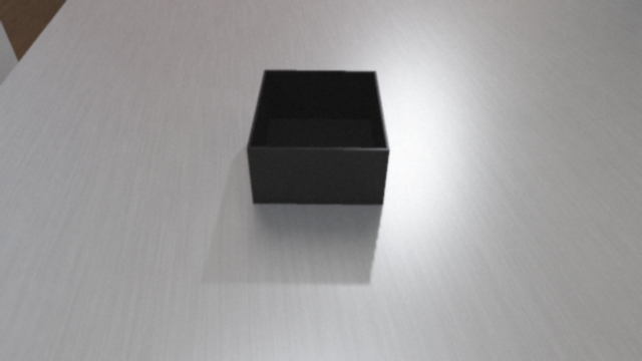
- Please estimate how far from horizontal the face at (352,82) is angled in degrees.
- 90°
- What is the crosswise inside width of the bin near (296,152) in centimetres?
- 8 centimetres
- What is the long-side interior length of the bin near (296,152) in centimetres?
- 10 centimetres
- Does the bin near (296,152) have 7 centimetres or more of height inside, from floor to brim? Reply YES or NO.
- NO
